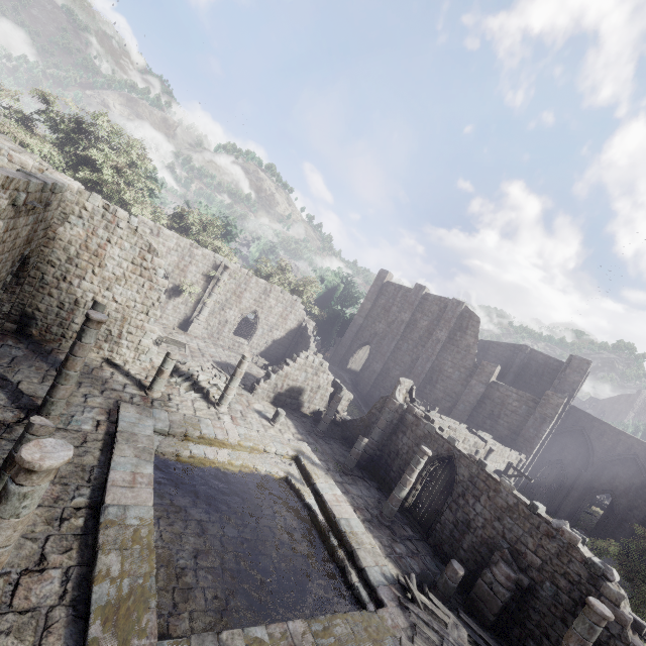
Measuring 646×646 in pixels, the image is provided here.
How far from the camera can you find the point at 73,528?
780 centimetres

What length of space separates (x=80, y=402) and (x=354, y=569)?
1189cm

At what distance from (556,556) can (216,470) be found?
525 inches

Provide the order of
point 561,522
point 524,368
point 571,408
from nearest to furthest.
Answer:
1. point 561,522
2. point 571,408
3. point 524,368

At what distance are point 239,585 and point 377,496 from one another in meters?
10.0

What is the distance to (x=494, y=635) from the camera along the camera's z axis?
12070mm

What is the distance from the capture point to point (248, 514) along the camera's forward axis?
458 inches

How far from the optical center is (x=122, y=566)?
23.6 ft

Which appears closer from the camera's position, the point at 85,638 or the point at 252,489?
the point at 85,638

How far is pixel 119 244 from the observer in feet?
50.0

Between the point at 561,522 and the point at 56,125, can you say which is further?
the point at 56,125

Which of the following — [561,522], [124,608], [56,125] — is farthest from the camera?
[56,125]

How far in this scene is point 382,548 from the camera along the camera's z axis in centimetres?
1320

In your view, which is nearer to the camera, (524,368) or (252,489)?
(252,489)

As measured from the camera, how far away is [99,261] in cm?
1508

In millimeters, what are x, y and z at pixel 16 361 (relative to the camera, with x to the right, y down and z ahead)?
(-11878, 1507, 12523)

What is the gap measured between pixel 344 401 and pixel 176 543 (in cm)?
1648

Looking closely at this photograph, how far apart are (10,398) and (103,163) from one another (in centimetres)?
1849

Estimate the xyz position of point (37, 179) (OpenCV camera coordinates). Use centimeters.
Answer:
(-911, -460, 1032)

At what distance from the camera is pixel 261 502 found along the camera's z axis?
12.6 metres

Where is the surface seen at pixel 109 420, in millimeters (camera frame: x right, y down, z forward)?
(-7993, 3647, 12094)

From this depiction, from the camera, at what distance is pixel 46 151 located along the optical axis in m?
21.3

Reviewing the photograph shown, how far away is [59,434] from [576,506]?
39194mm
